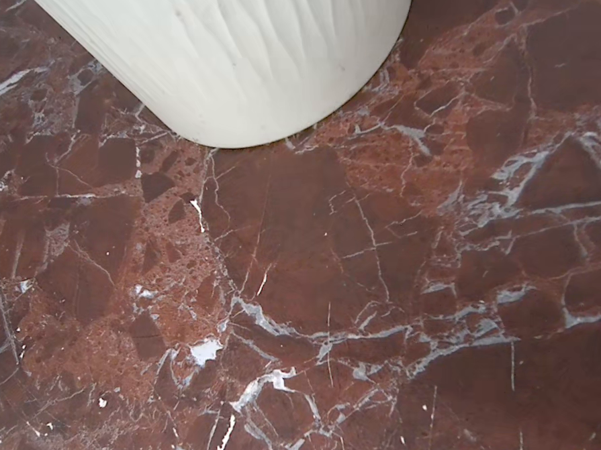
pixel (x=197, y=306) depth value: 28.6 cm.
distance pixel (x=127, y=110) to pixel (x=343, y=448): 29.9 cm.
pixel (x=35, y=324) → pixel (x=197, y=306) length: 13.5 cm.
straight-line distance pixel (x=146, y=277) to pixel (x=497, y=127): 23.8 cm.
measured depth of pixel (x=343, y=448): 22.6 cm.
camera-to-pixel (x=35, y=324) distance: 32.3 cm.
pixel (x=497, y=127) distance to camera: 27.1 cm.
